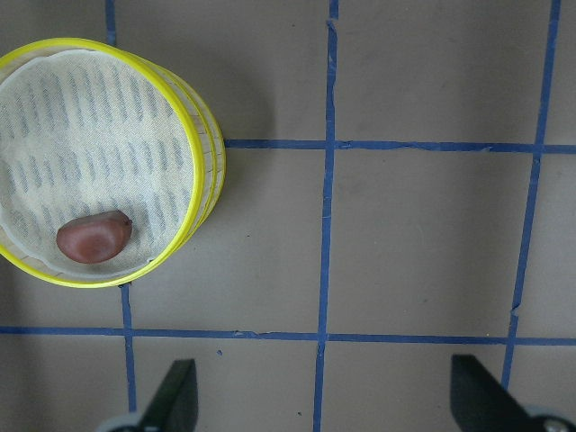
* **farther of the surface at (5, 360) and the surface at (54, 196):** surface at (5, 360)
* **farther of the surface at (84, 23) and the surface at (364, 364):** surface at (364, 364)
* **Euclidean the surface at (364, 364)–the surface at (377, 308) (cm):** 7.8
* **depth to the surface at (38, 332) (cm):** 53.3
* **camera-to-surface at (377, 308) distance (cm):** 51.8
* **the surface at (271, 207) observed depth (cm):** 49.3
